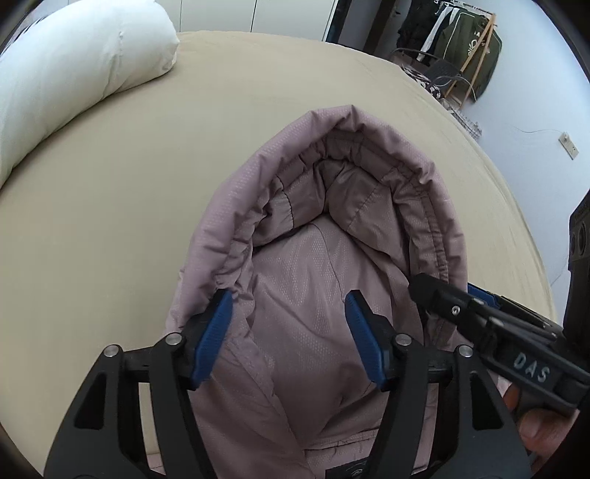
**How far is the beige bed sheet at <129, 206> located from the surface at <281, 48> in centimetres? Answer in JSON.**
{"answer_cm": 61.0}

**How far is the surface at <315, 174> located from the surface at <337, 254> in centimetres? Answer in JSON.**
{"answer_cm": 6.8}

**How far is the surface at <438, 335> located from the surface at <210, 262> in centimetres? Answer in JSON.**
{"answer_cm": 15.4}

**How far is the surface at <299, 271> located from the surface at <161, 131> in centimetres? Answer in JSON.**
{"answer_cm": 23.6}

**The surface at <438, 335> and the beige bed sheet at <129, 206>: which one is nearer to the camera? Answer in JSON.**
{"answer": "surface at <438, 335>"}

